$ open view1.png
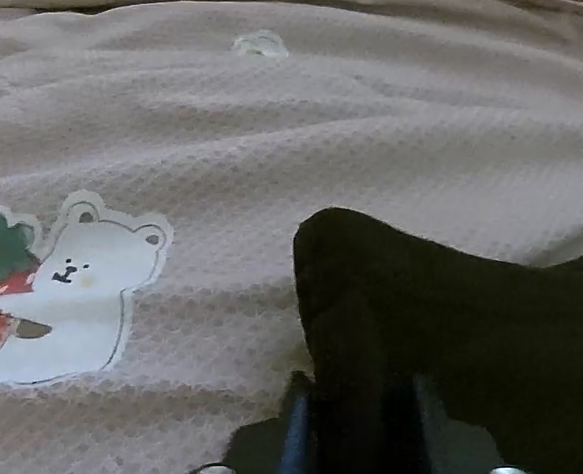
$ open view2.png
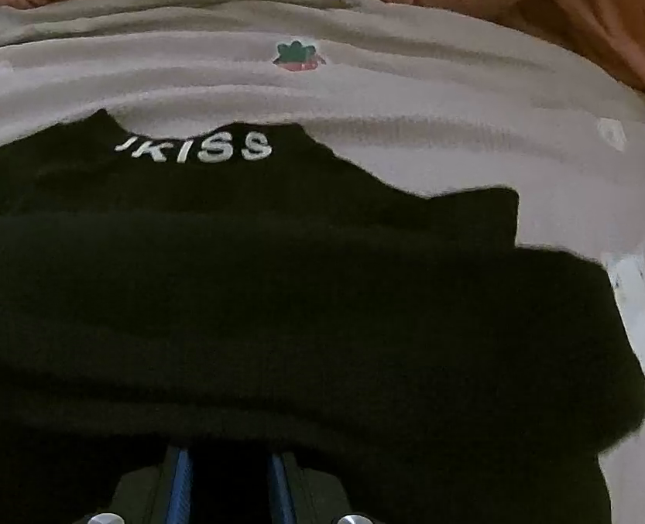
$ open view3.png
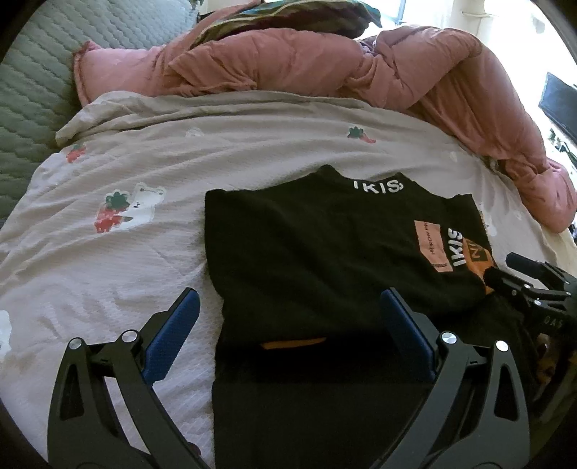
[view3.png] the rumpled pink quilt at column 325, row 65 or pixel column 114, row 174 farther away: rumpled pink quilt at column 325, row 65
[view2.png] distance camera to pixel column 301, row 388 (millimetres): 119
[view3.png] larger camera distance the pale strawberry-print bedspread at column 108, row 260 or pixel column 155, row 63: pixel column 155, row 63
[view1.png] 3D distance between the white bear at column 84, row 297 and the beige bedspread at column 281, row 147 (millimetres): 95
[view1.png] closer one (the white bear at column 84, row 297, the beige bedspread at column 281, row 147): white bear
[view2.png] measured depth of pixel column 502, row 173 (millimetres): 288
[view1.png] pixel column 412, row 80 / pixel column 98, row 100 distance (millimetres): 167
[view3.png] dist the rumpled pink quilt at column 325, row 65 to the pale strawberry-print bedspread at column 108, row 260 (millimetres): 521
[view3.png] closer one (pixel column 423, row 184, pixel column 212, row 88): pixel column 423, row 184
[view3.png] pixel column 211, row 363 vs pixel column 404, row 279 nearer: pixel column 211, row 363
